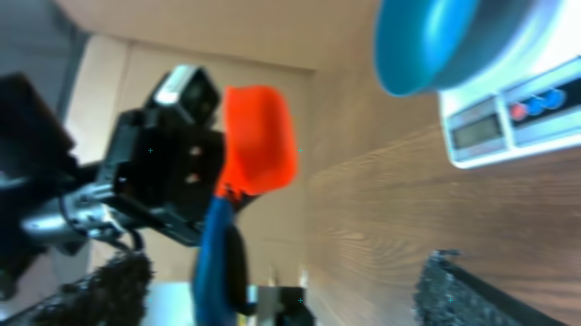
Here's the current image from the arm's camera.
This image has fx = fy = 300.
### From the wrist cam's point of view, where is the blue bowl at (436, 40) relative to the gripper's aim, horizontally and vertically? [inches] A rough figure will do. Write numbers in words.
seven inches to the right, two inches up

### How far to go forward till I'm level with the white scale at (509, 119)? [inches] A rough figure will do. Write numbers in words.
eight inches

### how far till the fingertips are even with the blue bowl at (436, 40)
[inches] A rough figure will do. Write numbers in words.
twelve inches

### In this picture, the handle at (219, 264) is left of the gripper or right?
left

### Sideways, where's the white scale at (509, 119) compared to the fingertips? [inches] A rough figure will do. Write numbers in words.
eight inches to the right

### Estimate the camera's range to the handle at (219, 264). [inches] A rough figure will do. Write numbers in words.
three inches

